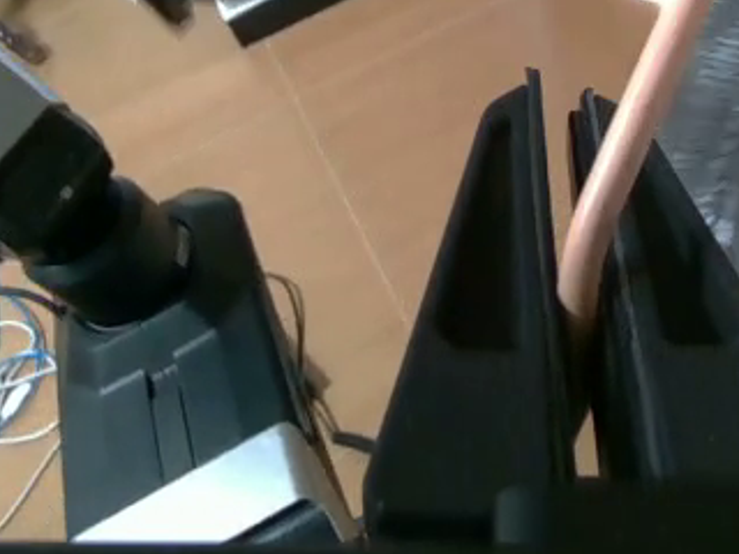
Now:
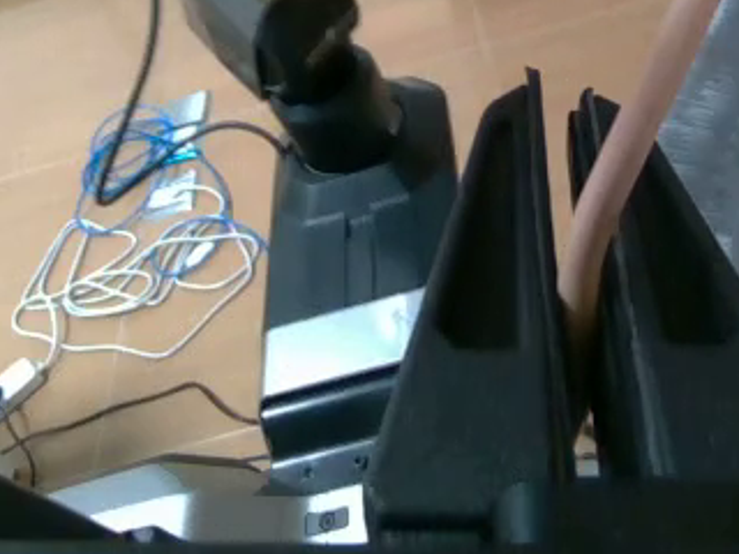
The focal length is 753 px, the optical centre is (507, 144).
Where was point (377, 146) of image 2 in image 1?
[166, 284]
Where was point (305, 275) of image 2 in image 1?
[109, 455]
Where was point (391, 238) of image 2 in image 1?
[206, 381]
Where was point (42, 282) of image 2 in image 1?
out of view
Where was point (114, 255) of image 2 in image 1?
out of view
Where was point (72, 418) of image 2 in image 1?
out of view
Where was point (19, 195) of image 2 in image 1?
out of view
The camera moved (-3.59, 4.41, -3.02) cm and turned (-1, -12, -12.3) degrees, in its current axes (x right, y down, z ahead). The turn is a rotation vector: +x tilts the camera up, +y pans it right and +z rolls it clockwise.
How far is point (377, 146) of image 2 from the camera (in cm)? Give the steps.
In image 1: (166, 284)
Lens distortion: small
Corrected for the turn = (166, 284) rotated by (1, 12, 12.3) degrees = (323, 207)
Disparity in y = 207 - 146 = 61 px
Pixels from centre = 207 - 144 = 63 px
Depth = (focal length · move down - pixels from centre · move ahead) / disparity = (753 · 4.41 - 63 · (-3.02)) / 61 = (3320.73 - (-190.26)) / 61 = 3510.99 / 61 = 57.6 cm
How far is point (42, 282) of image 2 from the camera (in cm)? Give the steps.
In image 1: out of view, so can't triangulate
Depth ≈ 156.2 cm
